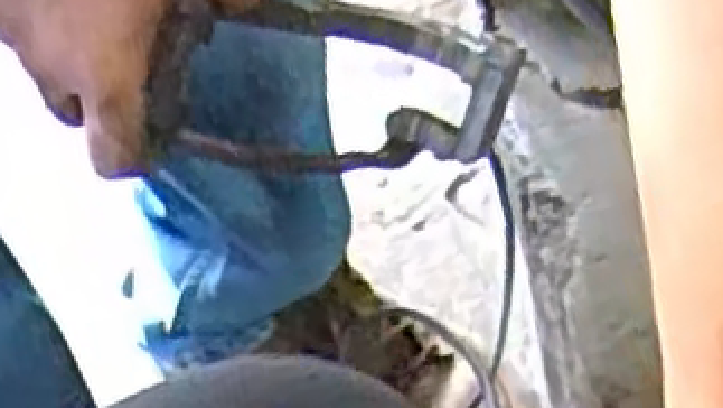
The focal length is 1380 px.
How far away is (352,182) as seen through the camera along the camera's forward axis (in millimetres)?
1019

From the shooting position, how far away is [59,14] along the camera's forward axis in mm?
495

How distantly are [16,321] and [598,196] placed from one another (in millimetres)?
285

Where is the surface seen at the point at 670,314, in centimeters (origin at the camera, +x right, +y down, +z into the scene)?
(8.5, 3.1, 37.8)

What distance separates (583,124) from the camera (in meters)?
0.72

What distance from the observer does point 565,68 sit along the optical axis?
0.74 metres

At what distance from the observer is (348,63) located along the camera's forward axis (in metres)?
1.13

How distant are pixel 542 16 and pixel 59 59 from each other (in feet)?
1.09

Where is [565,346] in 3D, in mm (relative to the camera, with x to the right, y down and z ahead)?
(98, 68, 661)

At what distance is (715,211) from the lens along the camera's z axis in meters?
0.37

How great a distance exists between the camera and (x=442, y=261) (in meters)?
0.97

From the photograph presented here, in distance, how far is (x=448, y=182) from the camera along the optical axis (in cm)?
102.1

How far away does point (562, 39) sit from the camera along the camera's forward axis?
0.75 metres

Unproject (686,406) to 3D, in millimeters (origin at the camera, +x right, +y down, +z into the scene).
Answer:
(90, 57, 380)
